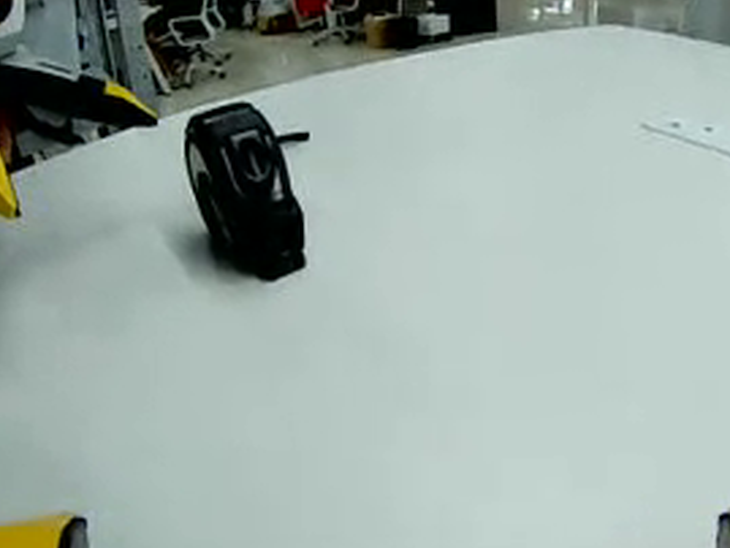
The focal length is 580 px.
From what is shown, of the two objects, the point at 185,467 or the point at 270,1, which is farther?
the point at 270,1

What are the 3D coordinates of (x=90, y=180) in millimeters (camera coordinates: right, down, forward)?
(-267, -88, 507)

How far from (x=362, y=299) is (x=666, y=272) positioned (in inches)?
6.45

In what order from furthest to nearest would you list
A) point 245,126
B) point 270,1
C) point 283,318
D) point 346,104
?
point 270,1 > point 346,104 > point 245,126 > point 283,318

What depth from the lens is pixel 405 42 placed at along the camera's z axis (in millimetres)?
4489

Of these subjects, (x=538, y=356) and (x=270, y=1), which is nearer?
(x=538, y=356)

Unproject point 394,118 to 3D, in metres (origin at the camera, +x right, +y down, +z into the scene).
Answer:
(0.028, -0.153, 0.549)

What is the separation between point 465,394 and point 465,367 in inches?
0.62

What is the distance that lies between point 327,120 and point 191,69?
4131mm

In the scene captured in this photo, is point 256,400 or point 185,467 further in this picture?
point 256,400

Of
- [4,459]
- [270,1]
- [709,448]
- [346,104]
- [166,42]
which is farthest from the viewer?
[270,1]

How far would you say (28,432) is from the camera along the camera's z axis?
0.740ft

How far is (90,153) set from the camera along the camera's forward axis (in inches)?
22.85

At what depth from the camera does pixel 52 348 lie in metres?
0.28

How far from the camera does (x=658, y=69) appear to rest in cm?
67.9

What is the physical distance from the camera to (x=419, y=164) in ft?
1.45

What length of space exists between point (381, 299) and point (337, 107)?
0.37 metres

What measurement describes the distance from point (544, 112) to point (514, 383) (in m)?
0.38

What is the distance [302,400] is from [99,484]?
9.2 cm

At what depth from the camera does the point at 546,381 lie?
226 mm

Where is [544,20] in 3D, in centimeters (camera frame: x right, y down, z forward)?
(152.4, -219.5, 444.4)

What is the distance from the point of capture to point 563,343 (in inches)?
9.63

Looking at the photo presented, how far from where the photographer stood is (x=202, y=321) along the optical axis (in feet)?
0.95
